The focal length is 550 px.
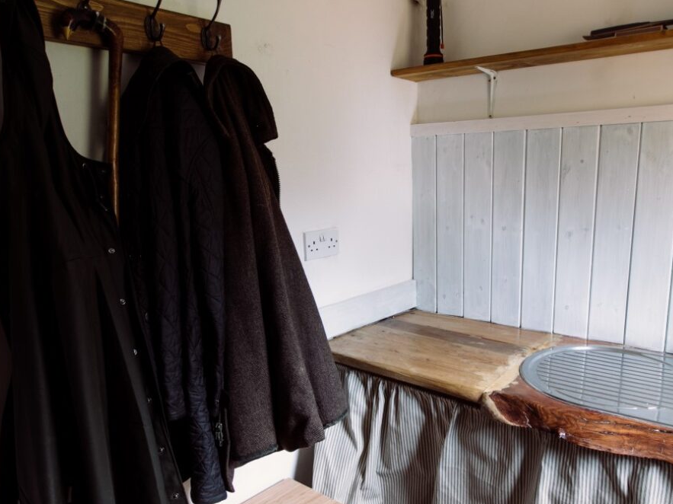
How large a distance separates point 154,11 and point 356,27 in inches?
28.1

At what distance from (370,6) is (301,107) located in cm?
46

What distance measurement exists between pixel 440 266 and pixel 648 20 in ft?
3.21

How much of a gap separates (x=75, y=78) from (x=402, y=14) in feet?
3.79

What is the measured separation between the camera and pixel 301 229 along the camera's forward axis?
1.64 m

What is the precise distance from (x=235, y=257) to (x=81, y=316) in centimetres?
32

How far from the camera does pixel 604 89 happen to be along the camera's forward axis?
60.8 inches

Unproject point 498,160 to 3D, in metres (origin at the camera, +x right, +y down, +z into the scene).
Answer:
(0.54, -0.30, 1.77)

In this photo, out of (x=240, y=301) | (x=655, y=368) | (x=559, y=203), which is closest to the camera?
(x=240, y=301)

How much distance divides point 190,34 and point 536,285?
1220mm

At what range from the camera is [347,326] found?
5.89 ft

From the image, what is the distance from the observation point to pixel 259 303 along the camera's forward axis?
1177 mm

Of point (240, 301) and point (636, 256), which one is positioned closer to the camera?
point (240, 301)

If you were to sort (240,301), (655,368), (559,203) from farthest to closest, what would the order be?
(559,203)
(655,368)
(240,301)

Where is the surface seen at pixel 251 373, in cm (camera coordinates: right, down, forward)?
(-17, 26, 116)

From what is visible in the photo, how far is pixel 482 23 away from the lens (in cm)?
182

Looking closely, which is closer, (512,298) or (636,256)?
(636,256)

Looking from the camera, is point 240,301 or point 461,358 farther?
point 461,358

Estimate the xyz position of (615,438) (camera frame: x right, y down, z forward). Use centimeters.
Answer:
(59, 39, 108)

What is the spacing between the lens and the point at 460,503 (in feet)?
4.57

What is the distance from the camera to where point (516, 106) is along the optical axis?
1739 mm

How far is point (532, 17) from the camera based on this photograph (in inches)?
66.7

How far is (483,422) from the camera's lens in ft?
4.39
